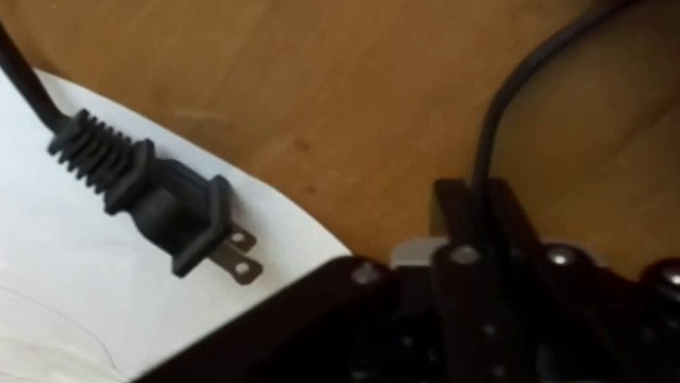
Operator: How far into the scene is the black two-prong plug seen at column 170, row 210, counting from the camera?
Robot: about 17.1 cm
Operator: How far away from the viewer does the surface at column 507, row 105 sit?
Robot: about 15.6 cm
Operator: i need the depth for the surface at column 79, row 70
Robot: about 16.8 cm
